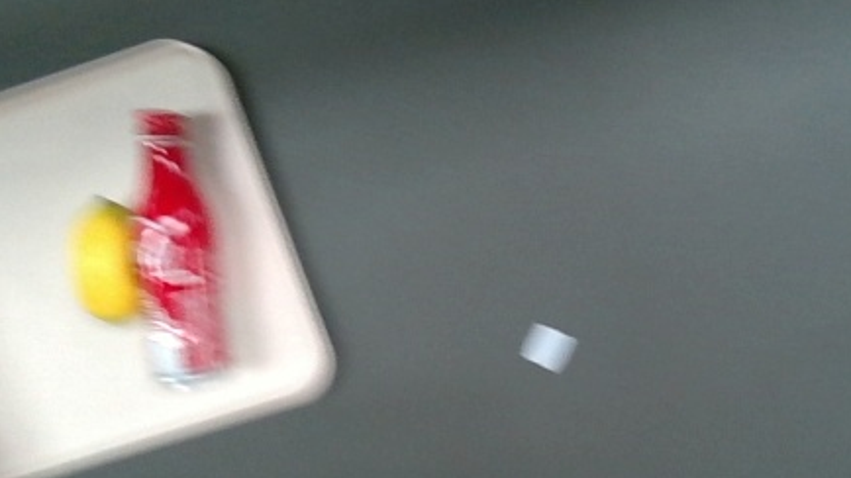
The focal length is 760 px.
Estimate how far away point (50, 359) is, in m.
0.57
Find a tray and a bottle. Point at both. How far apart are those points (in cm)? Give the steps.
Tray: pixel (51, 392), depth ≈ 57.4 cm
Bottle: pixel (179, 275), depth ≈ 51.5 cm
Offset in the image plane ≈ 15.3 cm
Depth offset = 57.4 - 51.5 = 5.9 cm
Straight-line distance = sqrt(offset in the image plane^2 + depth offset^2) = sqrt(15.3^2 + 5.9^2) = 16.4 cm
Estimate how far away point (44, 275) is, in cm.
55.7
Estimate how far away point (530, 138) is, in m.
0.54
